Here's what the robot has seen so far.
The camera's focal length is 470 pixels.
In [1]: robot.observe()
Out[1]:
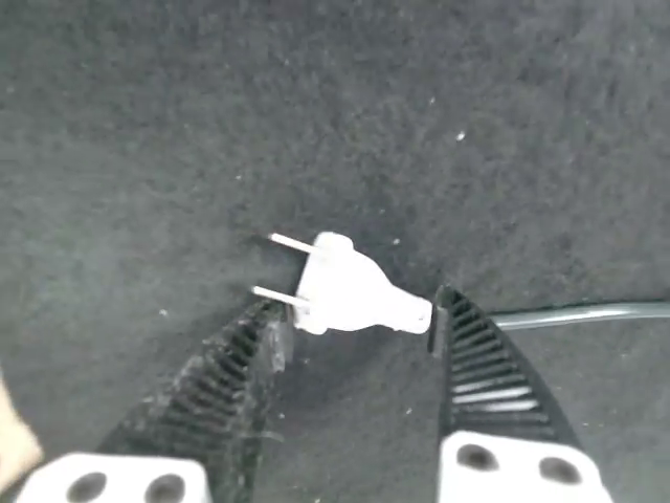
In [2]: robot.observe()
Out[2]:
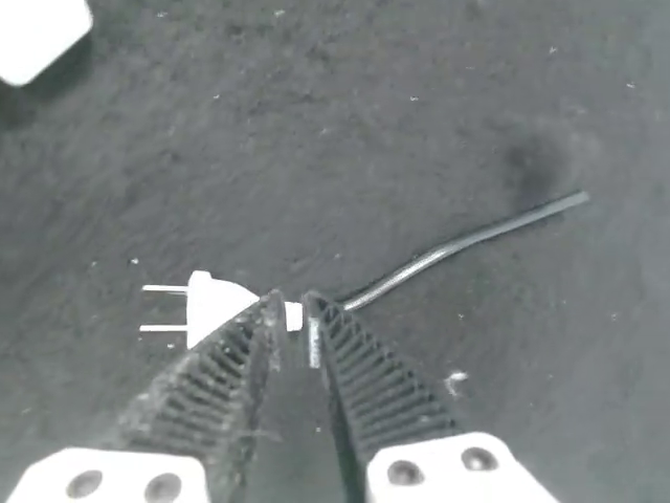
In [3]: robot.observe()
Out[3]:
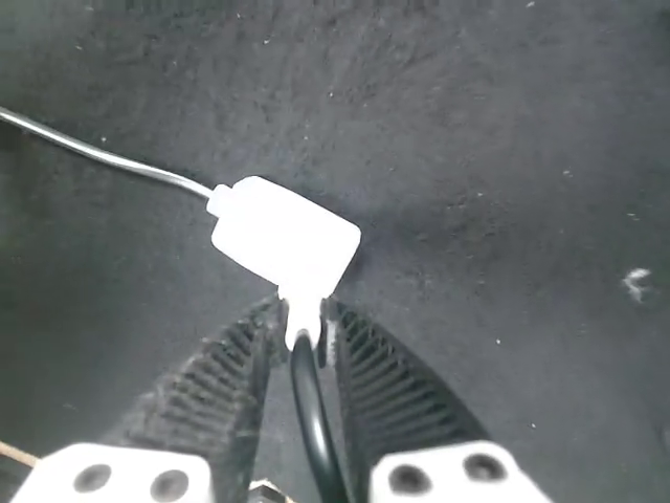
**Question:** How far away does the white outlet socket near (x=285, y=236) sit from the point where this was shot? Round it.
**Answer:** 15 cm.

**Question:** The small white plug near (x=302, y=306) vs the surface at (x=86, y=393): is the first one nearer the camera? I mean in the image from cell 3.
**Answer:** Yep.

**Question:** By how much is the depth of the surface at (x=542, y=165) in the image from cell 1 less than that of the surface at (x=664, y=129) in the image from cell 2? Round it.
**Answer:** 10 cm.

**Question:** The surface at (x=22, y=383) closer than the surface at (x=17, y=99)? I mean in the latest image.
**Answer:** Nope.

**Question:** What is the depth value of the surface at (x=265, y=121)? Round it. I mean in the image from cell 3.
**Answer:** 17 cm.

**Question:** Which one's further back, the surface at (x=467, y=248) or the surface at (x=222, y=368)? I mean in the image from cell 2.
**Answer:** The surface at (x=467, y=248).

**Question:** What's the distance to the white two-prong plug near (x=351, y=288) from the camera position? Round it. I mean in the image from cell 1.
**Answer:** 12 cm.

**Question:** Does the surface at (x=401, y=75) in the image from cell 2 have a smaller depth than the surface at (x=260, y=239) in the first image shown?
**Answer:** Nope.

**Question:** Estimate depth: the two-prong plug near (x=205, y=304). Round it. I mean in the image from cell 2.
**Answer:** 15 cm.

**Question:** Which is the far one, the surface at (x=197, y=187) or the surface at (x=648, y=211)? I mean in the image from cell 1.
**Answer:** The surface at (x=648, y=211).

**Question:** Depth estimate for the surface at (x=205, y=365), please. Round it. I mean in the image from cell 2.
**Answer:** 10 cm.

